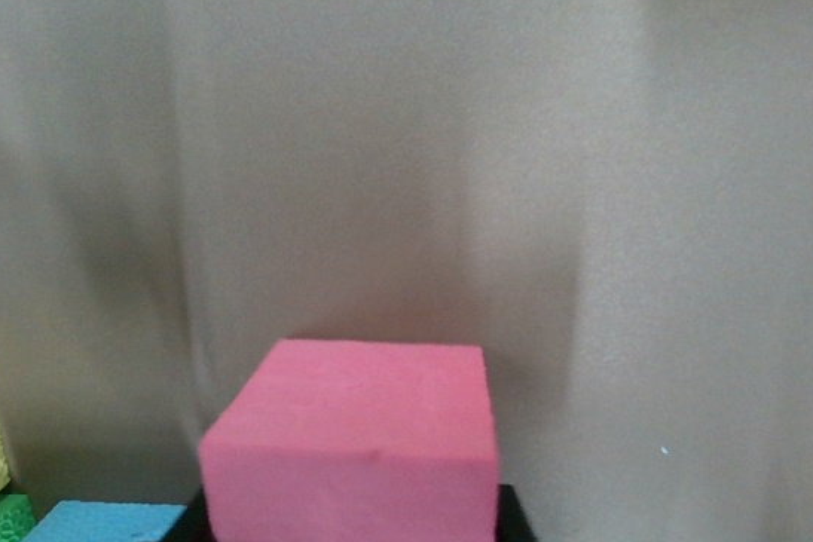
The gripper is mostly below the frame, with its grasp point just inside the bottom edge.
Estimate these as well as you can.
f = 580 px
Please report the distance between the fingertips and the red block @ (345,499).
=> around 56 mm
